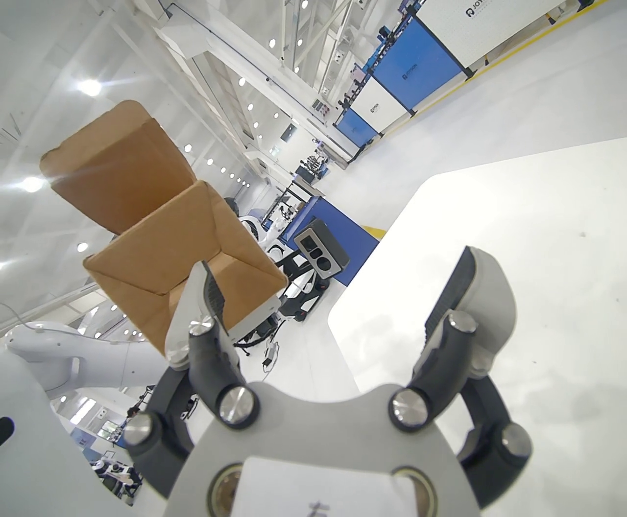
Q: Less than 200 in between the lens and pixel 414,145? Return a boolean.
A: true
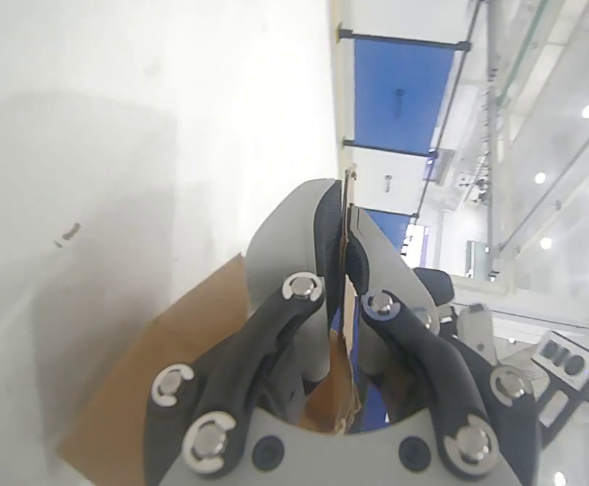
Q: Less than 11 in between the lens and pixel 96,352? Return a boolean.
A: true
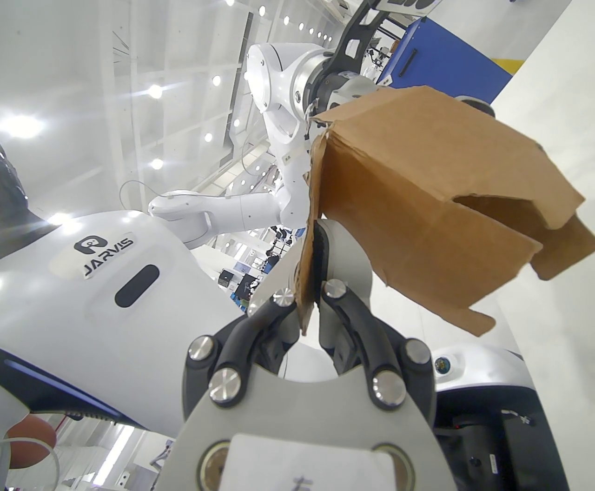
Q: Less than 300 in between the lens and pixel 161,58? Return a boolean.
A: true
